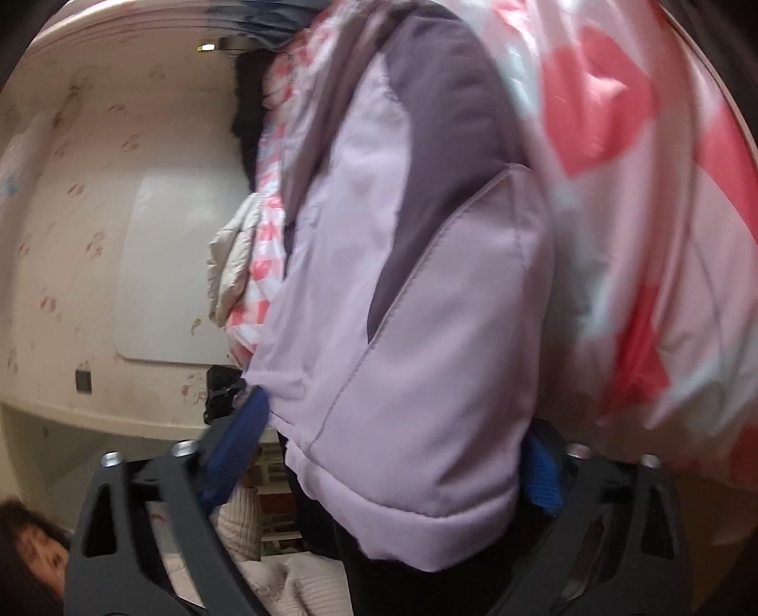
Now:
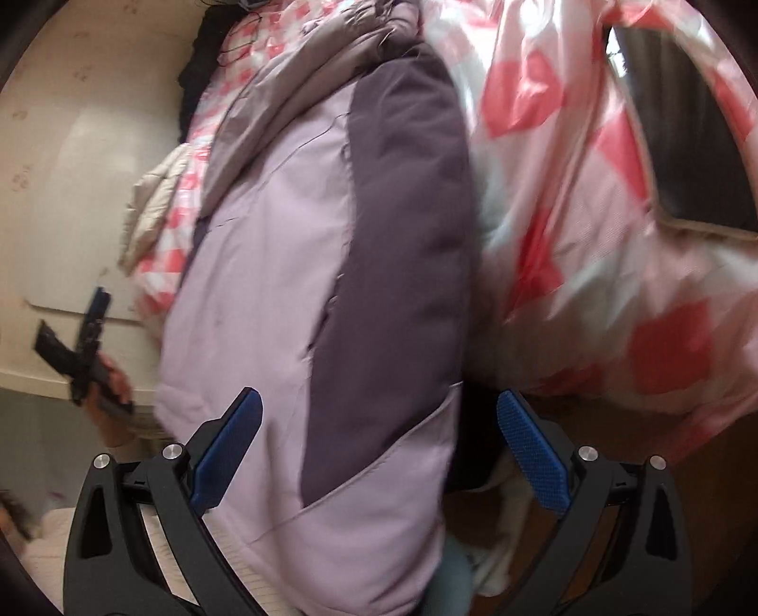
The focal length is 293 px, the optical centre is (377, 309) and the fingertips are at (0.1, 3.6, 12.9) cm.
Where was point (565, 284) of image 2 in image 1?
[673, 388]
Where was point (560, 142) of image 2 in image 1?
[661, 171]
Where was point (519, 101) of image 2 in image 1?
[593, 111]
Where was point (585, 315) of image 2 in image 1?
[692, 423]
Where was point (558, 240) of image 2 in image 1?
[669, 330]
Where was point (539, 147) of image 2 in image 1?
[636, 183]
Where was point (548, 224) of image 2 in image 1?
[655, 310]
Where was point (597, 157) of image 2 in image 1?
[712, 184]
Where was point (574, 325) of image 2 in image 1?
[676, 431]
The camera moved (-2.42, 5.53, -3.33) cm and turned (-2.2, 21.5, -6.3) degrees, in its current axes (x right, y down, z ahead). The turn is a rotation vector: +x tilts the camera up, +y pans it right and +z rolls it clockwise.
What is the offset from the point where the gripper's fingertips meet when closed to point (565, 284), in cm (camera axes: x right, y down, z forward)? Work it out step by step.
Same point in image 1: (673, 388)
Lens distortion: too large to triangulate
Estimated depth ≈ 14.2 cm
Right of the camera ≈ 10.8 cm
Down from the camera ≈ -1.4 cm
Offset = (right, down, depth) - fingertips = (10.8, -1.4, 14.2) - (0.1, 3.6, 12.9) = (10.7, -5.0, 1.3) cm
Is that point where the fingertips would close? no
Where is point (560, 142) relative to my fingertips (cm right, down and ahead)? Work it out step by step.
Same point in image 1: (661, 171)
Lens distortion: too large to triangulate
Estimated depth ≈ 12.4 cm
Right of the camera ≈ 10.6 cm
Down from the camera ≈ -9.7 cm
Offset = (right, down, depth) - fingertips = (10.6, -9.7, 12.4) - (0.1, 3.6, 12.9) = (10.5, -13.3, -0.5) cm
Is that point where the fingertips would close? no
